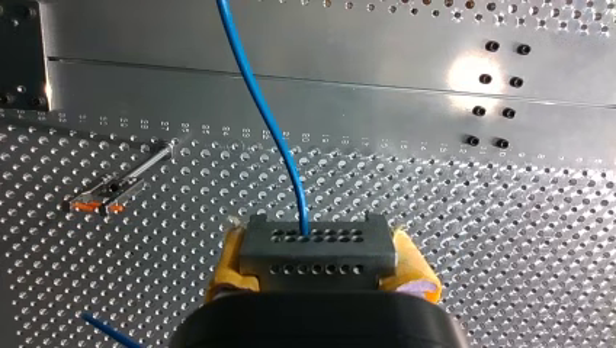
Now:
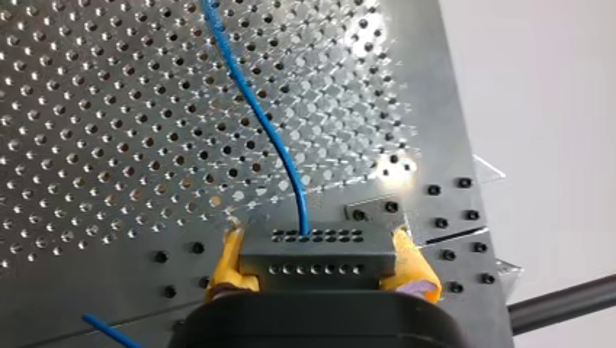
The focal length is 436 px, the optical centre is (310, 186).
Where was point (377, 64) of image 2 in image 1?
out of view
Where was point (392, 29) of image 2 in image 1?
out of view
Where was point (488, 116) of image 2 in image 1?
out of view
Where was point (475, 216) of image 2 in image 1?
out of view
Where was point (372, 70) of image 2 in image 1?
out of view
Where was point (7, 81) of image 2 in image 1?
out of view
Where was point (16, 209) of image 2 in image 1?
out of view
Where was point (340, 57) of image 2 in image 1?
out of view
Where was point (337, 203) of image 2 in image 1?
out of view
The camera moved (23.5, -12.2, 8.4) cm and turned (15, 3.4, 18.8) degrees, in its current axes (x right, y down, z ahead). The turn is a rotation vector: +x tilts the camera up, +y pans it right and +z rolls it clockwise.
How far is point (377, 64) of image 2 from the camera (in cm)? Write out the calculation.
In image 1: out of view, so can't triangulate
Estimated depth ≈ 38.1 cm
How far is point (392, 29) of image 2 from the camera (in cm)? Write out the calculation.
In image 1: out of view, so can't triangulate
Estimated depth ≈ 38.2 cm
